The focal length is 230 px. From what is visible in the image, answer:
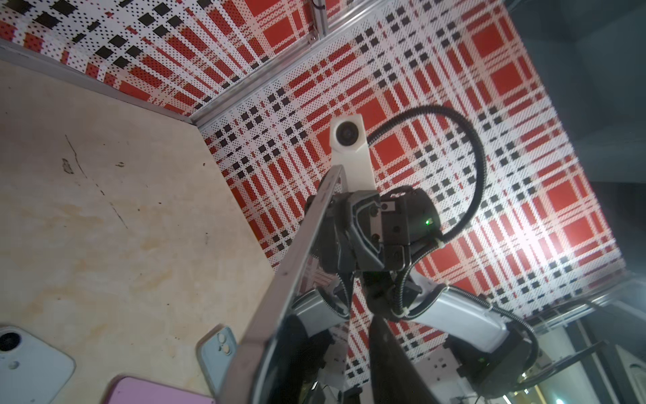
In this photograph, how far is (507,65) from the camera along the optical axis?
25.36 inches

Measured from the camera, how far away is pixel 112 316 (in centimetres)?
27.1

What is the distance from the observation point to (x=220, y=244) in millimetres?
515

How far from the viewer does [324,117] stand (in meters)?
0.700

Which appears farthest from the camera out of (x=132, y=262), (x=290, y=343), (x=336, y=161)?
(x=132, y=262)

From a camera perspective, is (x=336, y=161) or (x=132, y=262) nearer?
(x=336, y=161)

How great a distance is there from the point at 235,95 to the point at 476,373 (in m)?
0.826

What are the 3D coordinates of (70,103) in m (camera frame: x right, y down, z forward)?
(-0.396, -0.138, 0.350)

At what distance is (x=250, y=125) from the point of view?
72.1 cm

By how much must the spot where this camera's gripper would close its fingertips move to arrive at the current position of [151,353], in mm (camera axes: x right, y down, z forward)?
(-224, 132, 196)

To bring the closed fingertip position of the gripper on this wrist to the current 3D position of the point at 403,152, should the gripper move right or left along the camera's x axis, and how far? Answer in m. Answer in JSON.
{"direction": "right", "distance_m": 0.230}

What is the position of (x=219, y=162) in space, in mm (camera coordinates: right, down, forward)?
(-353, -113, 740)

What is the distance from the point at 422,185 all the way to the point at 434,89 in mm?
263

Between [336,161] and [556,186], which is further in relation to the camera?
[556,186]

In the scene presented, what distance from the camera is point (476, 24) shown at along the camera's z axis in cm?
64.2

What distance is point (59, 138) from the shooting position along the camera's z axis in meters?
0.310

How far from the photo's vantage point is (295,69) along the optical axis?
0.693 metres

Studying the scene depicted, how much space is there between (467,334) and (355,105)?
0.586 m

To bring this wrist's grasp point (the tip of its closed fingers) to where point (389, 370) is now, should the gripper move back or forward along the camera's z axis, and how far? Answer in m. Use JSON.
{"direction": "back", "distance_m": 0.033}

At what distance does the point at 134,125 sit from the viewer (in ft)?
1.475

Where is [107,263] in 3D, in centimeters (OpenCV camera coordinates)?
(-28.4, 7.6, 29.2)

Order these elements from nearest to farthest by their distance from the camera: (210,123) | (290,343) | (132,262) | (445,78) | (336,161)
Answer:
(290,343), (336,161), (132,262), (445,78), (210,123)

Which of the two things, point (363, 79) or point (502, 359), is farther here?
point (363, 79)

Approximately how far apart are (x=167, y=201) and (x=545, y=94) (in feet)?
3.236

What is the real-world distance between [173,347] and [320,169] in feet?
1.718

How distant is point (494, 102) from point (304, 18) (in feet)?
1.872

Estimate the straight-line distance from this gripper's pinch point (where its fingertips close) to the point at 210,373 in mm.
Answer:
363
